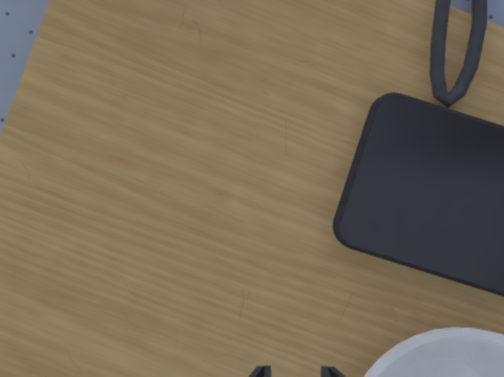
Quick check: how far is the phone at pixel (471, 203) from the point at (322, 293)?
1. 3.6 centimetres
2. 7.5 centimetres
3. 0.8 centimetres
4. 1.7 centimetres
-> 2. 7.5 centimetres
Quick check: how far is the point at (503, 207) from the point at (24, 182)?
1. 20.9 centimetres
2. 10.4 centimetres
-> 1. 20.9 centimetres
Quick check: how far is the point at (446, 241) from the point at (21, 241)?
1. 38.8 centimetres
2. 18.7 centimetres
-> 2. 18.7 centimetres
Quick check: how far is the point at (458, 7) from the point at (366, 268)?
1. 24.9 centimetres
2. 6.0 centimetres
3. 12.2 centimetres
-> 3. 12.2 centimetres
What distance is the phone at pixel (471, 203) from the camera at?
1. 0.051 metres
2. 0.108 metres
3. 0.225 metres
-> 3. 0.225 metres
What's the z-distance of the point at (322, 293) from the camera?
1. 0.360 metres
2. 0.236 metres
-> 2. 0.236 metres
